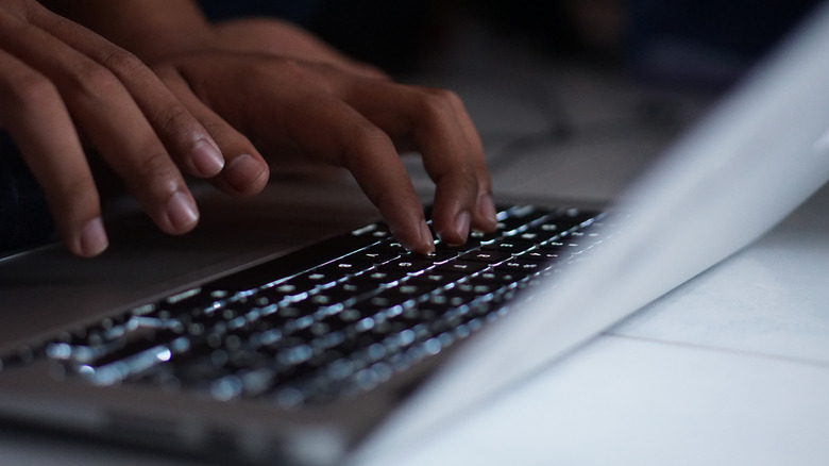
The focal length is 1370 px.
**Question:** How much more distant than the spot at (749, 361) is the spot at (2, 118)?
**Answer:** 8.4cm.

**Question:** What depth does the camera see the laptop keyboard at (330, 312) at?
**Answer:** 52.6cm.

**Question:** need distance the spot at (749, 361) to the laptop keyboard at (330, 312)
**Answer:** 16.1cm.

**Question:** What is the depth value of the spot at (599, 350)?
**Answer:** 53.0cm.

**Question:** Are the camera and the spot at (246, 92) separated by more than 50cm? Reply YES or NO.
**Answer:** YES.

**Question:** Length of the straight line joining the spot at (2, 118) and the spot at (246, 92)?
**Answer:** 18.4cm.

